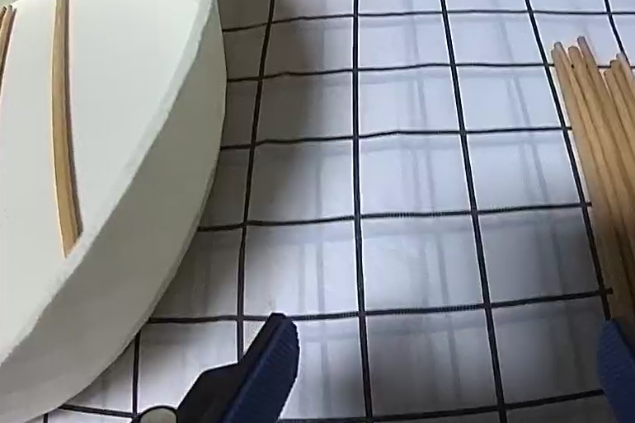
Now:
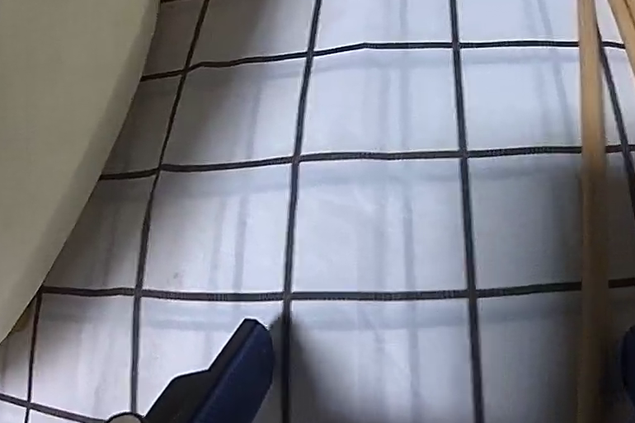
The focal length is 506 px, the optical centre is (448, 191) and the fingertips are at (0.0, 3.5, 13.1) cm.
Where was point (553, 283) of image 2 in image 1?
[541, 297]
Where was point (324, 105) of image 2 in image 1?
[373, 178]
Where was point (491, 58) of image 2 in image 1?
[488, 141]
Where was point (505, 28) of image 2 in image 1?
[497, 118]
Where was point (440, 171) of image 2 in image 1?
[459, 224]
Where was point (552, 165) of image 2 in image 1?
[535, 218]
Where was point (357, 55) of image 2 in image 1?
[392, 139]
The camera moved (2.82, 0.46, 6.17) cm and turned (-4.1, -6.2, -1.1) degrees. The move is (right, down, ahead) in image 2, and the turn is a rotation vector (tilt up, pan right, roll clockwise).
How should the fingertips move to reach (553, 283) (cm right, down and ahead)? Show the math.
Match in image 1: (541, 297)
Lens distortion: small
Without the rotation = (541, 297) rotated by (4.1, 6.2, 1.1) degrees = (596, 264)
Parallax in x = 596 - 553 = 43 px
Pixels from centre = 596 - 448 = 148 px
Depth = (focal length × move right - pixels from centre × move ahead) / parallax = (506 × 2.82 - 148 × 6.17) / 43 = (1426.92 - 913.16) / 43 = 513.76 / 43 = 11.9 cm
Right of the camera = (x - centre x) × depth / focal length = (553 - 448) × 11.9 / 506 = 2.5 cm
Down from the camera = (y - centre y) × depth / focal length = (283 - 191) × 11.9 / 506 = 2.2 cm
Offset = (right, down, depth) - fingertips = (2.5, 2.2, 11.9) - (0.0, 3.5, 13.1) = (2.5, -1.3, -1.2) cm
Between the fingers? maybe
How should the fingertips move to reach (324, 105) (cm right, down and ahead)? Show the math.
Match in image 1: (373, 178)
Lens distortion: small
Without the rotation = (373, 178) rotated by (4.1, 6.2, 1.1) degrees = (429, 141)
Parallax in x = 429 - 324 = 105 px
Pixels from centre = 429 - 448 = -19 px
Depth = (focal length × move right - pixels from centre × move ahead) / parallax = (506 × 2.82 - (-19) × 6.17) / 105 = (1426.92 - (-117.23)) / 105 = 1544.15 / 105 = 14.7 cm
Right of the camera = (x - centre x) × depth / focal length = (324 - 448) × 14.7 / 506 = -3.6 cm
Down from the camera = (y - centre y) × depth / focal length = (105 - 191) × 14.7 / 506 = -2.5 cm
Offset = (right, down, depth) - fingertips = (-3.6, -2.5, 14.7) - (0.0, 3.5, 13.1) = (-3.6, -6.0, 1.6) cm
Between the fingers? no
